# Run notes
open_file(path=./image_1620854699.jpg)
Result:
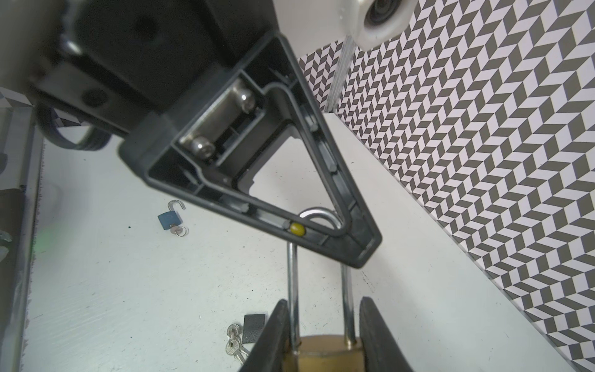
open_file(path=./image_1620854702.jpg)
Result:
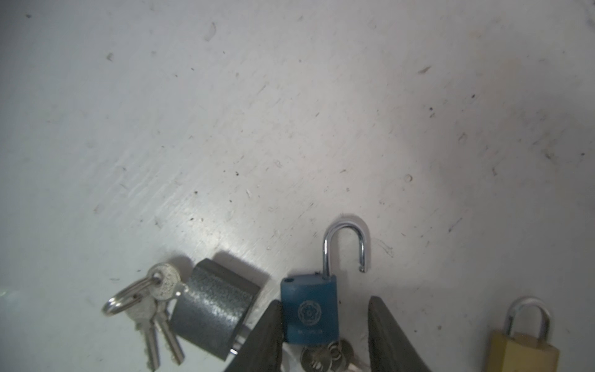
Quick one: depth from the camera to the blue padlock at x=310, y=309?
The depth is 3.4 inches.
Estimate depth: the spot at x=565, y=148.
3.7 inches.
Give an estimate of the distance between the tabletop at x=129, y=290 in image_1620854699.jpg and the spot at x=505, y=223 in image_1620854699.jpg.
Approximately 26.6 inches.
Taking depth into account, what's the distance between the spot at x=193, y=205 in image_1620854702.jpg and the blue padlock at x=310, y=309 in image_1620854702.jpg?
Approximately 2.7 inches.
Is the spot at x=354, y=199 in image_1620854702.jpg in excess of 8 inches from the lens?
No.
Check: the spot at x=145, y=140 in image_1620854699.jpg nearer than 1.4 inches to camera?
No.
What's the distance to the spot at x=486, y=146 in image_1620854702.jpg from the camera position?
Looks like 3.7 inches.
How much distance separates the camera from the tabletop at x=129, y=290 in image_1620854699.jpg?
Around 10.6 inches.
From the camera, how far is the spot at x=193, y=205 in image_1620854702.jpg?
Roughly 3.8 inches from the viewpoint.
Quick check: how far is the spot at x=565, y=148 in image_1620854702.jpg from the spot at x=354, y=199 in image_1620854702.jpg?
Somewhere around 3.9 inches.
